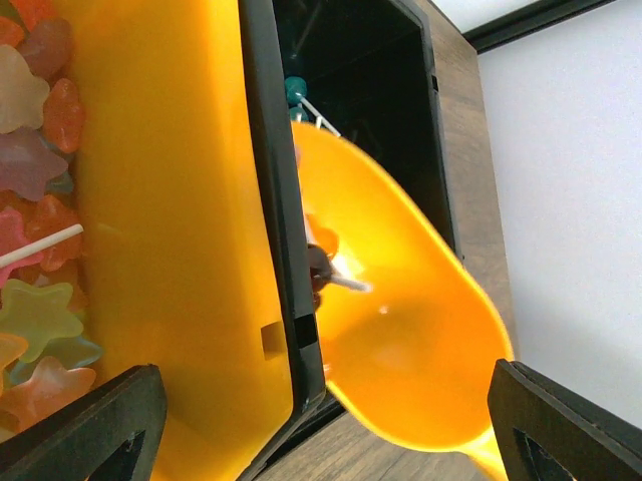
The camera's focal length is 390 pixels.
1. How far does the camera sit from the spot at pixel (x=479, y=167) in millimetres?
499 millimetres.
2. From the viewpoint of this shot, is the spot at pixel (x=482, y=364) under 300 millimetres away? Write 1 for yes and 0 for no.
1
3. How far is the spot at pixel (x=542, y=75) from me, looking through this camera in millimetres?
553 millimetres.
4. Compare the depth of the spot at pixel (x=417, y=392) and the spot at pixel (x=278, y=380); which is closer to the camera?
The spot at pixel (x=278, y=380).
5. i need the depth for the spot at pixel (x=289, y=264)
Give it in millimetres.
88 millimetres.
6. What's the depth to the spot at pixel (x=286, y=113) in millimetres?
93 millimetres.
